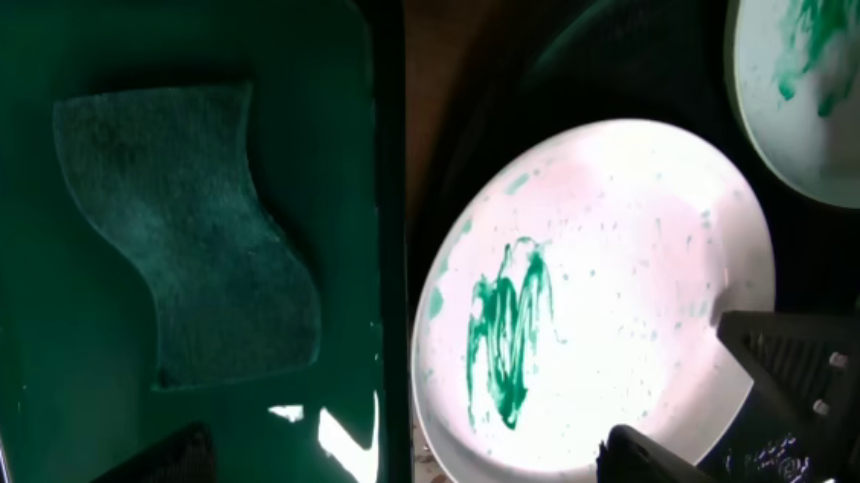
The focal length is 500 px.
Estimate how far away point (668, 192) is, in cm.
23.4
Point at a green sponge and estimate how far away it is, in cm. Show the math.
Location: (186, 229)
Opposite edges: (144, 89), (237, 381)
Apparent size = sqrt((237 - 144)**2 + (381 - 89)**2) = 306 px
True size ~ 11.6 cm
Depth = focal length * true size / apparent size = 500 * 11.6 / 306 = 19.0 cm
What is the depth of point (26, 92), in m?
0.190
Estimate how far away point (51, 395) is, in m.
0.217
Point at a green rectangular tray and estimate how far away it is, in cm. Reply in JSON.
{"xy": [9, 229], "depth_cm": 20.0}
